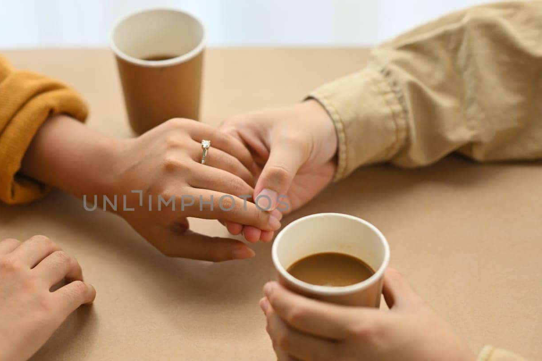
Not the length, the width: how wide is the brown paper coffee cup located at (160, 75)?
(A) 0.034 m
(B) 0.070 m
B
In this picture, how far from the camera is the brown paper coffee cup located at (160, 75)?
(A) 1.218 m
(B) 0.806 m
B
